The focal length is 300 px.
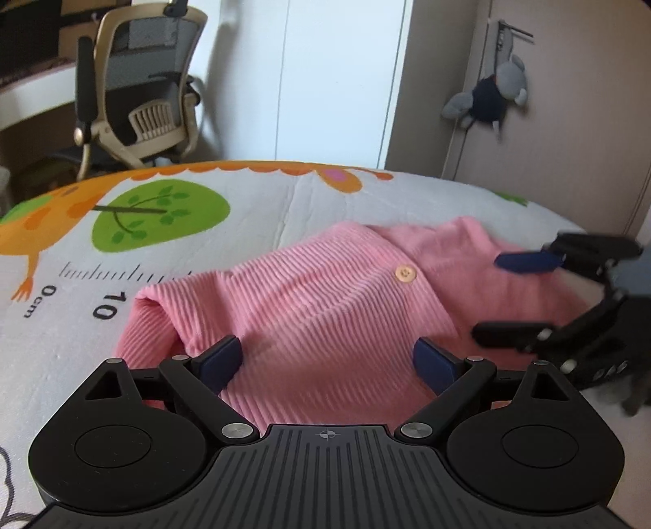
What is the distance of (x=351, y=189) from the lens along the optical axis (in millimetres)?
342

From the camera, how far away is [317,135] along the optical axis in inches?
32.73

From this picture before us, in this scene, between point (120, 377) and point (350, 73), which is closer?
point (120, 377)

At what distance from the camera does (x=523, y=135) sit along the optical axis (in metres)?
0.863

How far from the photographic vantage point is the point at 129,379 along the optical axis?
0.241 feet

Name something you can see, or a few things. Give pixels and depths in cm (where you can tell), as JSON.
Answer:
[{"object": "grey plush toy", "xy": [492, 98], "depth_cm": 79.9}, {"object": "beige mesh office chair", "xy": [138, 90]}, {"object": "pink ribbed cardigan", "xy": [317, 309], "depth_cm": 15.4}, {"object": "round tan button", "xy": [404, 273], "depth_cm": 18.4}, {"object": "printed bedspread", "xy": [244, 195], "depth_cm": 32.0}]

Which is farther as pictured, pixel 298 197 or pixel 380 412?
pixel 298 197

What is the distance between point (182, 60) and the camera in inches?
32.51

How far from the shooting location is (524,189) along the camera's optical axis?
94.8cm

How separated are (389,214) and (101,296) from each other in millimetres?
283

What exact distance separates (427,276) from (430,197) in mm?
194

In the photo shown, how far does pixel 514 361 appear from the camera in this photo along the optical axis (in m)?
0.152

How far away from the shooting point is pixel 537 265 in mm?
201

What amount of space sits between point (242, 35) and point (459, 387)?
45.98 inches

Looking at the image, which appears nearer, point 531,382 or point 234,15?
point 531,382

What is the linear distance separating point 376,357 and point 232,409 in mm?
92

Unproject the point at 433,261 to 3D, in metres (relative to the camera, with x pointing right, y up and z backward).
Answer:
(0.077, 0.004, -0.205)

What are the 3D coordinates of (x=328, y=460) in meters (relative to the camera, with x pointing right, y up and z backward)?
(0.001, -0.038, -0.051)
